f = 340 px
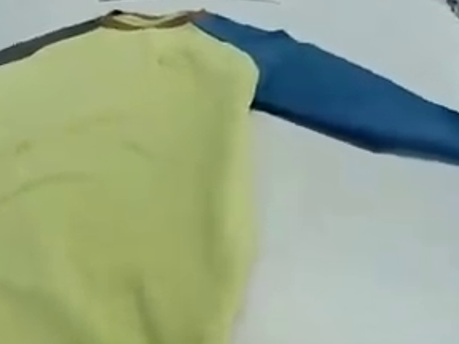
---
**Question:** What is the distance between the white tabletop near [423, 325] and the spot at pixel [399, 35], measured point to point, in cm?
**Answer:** 43.5

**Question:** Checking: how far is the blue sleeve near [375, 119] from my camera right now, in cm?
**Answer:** 24.3

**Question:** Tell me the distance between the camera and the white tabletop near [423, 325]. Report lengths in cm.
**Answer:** 13.0

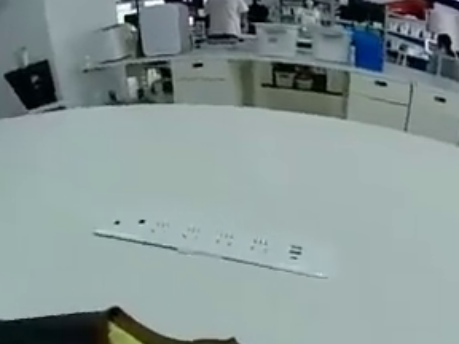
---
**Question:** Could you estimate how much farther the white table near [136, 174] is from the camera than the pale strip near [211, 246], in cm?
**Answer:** 18.5

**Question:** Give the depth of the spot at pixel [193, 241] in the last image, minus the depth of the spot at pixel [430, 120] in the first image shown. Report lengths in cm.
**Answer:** 14.3

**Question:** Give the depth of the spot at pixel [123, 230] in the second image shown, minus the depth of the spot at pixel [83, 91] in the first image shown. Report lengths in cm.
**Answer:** 15.6

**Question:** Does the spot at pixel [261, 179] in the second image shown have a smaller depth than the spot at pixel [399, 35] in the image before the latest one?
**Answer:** no

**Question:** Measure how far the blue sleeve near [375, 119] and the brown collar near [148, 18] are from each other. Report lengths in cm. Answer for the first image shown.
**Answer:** 29.6

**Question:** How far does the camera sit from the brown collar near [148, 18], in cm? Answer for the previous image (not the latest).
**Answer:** 39.1

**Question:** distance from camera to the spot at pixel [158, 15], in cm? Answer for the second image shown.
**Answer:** 216.6

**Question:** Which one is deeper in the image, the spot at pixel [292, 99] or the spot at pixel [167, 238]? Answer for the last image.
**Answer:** spot at pixel [292, 99]

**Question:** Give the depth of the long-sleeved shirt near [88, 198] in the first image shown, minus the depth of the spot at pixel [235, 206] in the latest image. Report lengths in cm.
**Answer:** -29.4

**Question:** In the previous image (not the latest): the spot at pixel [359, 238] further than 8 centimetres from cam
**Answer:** yes

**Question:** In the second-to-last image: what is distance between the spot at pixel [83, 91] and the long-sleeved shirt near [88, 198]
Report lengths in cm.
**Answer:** 13.2

